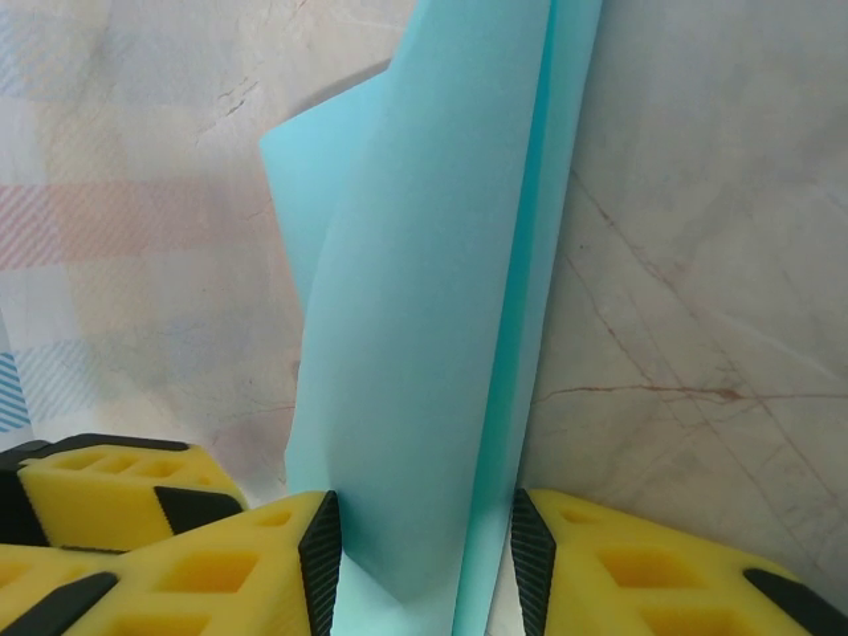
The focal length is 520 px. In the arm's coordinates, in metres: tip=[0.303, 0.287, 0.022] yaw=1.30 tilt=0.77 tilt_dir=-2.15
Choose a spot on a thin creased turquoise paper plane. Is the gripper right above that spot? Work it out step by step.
Thin creased turquoise paper plane: pixel (419, 184)
Spot straight below the gripper: (426, 516)
Offset right in the image ≈ 0.002 m
Offset up in the image ≈ 0.057 m
Image right, in the arm's axes = (cos(yaw), sin(yaw)) = (cos(1.30), sin(1.30)) = (0.267, 0.964)
Image up, in the arm's axes = (-sin(yaw), cos(yaw)) = (-0.964, 0.267)
Move = offset right · image right + offset up · image up = 0.002 · (0.267, 0.964) + 0.057 · (-0.964, 0.267) = (-0.054, 0.017) m
Target = tip + move = (0.303, 0.287) + (-0.054, 0.017) = (0.249, 0.304) m
Distance to move = √((-0.054)² + 0.017²) = 0.057 m
Lined up (within 0.02 m)? 0.057 ≥ 0.02, so no
